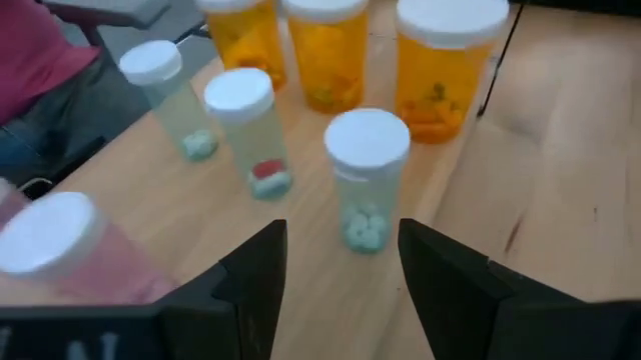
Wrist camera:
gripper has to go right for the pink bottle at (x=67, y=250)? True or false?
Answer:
false
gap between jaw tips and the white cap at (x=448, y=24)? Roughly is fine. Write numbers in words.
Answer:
nine centimetres
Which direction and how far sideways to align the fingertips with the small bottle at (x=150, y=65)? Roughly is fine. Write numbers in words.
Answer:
nine centimetres left
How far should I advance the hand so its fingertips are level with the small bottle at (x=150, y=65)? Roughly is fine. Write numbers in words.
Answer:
six centimetres
